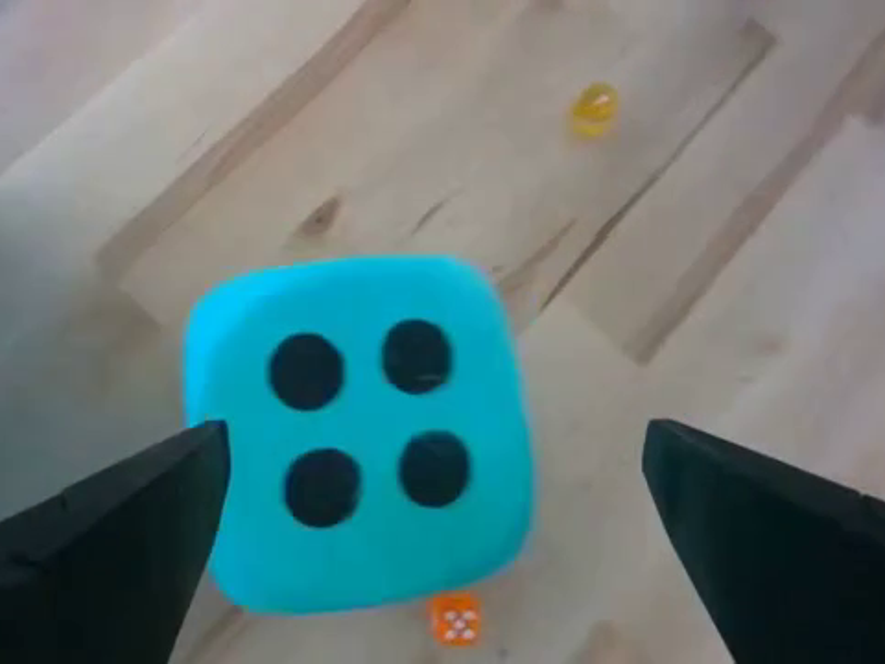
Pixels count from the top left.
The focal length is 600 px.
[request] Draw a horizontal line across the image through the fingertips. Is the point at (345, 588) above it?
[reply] no
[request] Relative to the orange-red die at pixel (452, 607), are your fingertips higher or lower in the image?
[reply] higher
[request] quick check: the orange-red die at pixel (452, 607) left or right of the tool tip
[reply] right
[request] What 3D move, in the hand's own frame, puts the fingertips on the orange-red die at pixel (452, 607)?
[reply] 1.1 cm right, 9.6 cm down and 5.8 cm forward
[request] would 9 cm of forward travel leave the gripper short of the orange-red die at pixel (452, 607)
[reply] no
